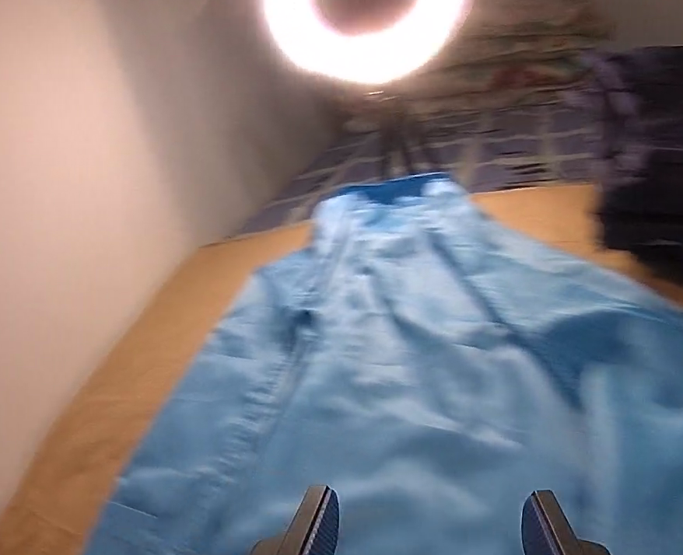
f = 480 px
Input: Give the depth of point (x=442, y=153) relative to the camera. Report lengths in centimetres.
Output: 85.6 centimetres
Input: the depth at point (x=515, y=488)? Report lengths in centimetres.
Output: 23.8 centimetres
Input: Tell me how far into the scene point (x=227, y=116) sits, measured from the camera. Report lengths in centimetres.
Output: 83.2 centimetres
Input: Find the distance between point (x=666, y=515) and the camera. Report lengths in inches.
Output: 7.4 inches
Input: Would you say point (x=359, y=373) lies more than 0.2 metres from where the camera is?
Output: yes
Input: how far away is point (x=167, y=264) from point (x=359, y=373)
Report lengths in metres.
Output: 0.433 metres
